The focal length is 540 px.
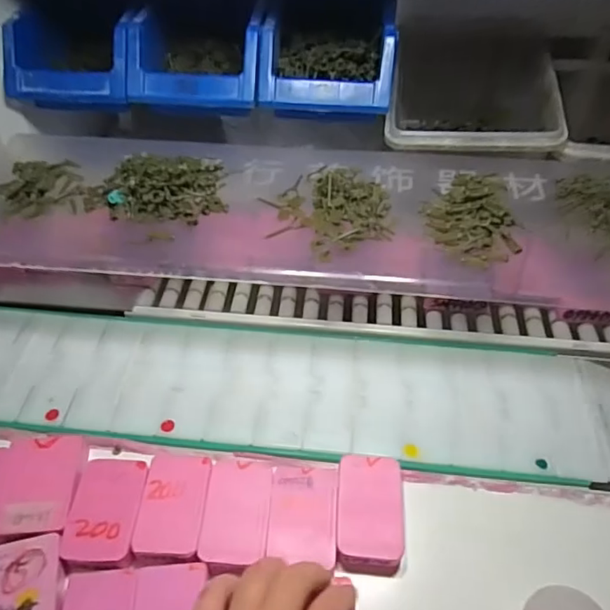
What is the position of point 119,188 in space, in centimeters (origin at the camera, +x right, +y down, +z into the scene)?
(-15.5, -9.7, 45.1)

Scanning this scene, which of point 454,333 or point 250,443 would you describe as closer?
point 250,443

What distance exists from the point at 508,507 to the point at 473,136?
31.4 cm

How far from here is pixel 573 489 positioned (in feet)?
1.305

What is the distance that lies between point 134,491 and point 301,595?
0.151 m

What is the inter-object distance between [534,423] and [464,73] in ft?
1.466

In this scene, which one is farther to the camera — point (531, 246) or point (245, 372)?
point (531, 246)

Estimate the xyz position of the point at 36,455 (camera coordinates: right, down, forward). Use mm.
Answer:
(-197, 111, 391)

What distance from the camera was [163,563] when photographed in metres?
0.351

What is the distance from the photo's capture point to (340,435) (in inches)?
16.51

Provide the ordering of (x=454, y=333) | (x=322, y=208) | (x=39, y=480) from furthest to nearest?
(x=454, y=333)
(x=322, y=208)
(x=39, y=480)

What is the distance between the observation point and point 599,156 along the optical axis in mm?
487

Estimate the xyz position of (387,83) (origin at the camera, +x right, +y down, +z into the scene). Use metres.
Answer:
(0.075, -0.202, 0.498)

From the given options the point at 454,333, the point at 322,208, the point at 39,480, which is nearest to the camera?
the point at 39,480

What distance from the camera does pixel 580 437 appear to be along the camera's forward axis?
421mm

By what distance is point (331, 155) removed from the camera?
59.0 centimetres

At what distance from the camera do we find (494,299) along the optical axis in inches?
19.98

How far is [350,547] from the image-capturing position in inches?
13.92

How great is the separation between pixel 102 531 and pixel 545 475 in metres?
0.318

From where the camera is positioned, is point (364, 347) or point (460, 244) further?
point (364, 347)

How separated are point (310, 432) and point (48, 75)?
42.0 centimetres

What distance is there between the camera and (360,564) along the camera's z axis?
0.353 metres

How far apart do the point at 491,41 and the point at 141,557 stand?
63.8 centimetres
